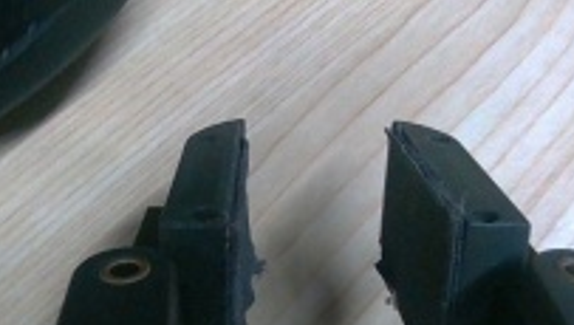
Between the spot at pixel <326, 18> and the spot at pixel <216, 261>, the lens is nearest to the spot at pixel <216, 261>.
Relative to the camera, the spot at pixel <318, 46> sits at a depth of 0.147 m.
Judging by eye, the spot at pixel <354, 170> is 0.133 m from the camera.
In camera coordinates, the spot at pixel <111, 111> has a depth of 0.139 m.
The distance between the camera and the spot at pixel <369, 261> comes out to 0.125 m.
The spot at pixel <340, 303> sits 0.121 m from the camera.
